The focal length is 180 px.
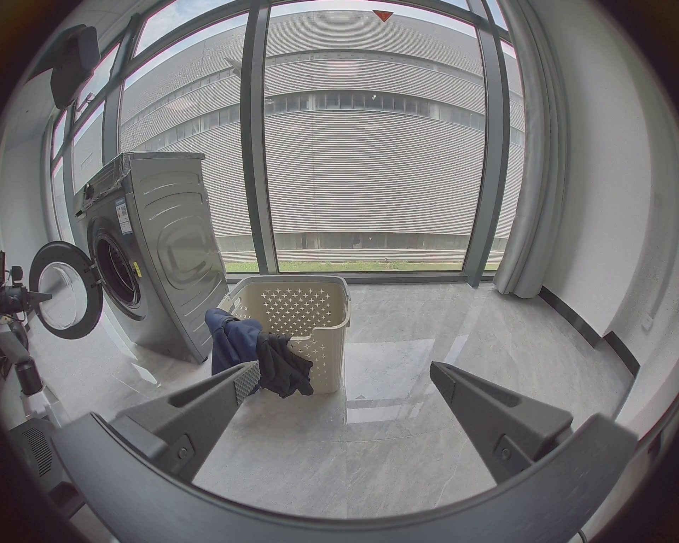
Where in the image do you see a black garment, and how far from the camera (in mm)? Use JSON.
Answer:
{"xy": [283, 368], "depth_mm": 409}

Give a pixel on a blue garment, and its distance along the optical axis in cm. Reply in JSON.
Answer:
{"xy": [230, 339], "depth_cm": 39.1}

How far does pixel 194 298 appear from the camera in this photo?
0.62 m

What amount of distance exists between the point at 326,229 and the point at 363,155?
507 mm

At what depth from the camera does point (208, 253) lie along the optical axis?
709 mm

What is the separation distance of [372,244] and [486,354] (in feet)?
3.01

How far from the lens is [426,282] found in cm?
126.6

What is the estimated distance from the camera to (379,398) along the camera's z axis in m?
0.56

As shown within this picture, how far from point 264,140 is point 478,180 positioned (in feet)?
4.63

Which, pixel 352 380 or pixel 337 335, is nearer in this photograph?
pixel 337 335

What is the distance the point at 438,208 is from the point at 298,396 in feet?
4.26

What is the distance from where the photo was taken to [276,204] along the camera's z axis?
108.6cm

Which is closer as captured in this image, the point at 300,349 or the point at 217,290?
the point at 300,349

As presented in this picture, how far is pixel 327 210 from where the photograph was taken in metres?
1.11

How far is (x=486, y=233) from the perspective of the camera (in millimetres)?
1019

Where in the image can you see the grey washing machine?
[165, 232]

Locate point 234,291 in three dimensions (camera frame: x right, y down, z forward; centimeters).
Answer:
(-34.7, 6.7, 55.6)

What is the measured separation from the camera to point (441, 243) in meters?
1.22

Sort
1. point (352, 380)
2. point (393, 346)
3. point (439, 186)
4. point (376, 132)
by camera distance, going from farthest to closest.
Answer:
point (439, 186) > point (376, 132) > point (393, 346) > point (352, 380)

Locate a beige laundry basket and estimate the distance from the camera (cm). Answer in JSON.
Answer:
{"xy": [321, 321], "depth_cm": 70.6}

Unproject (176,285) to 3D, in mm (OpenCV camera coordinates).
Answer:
(-587, 53, 526)

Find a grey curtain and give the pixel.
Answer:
(530,177)
